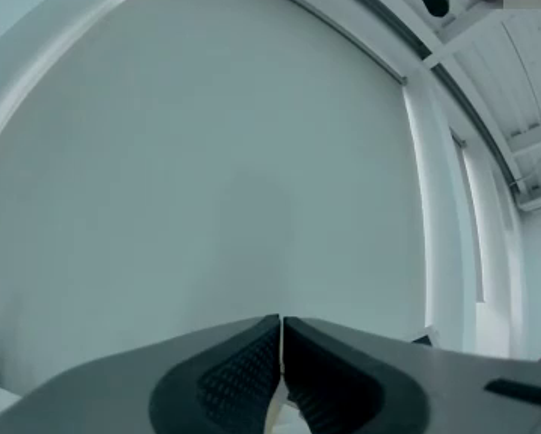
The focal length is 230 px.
estimated depth of the spot at (404, 190) = 947 mm.
proximity winner the spot at (451, 244) vs the spot at (190, 195) = The spot at (190, 195).
shallower of the spot at (94, 318) and the spot at (454, 97) = The spot at (94, 318).
the spot at (148, 193) depth from viewpoint = 462 mm.
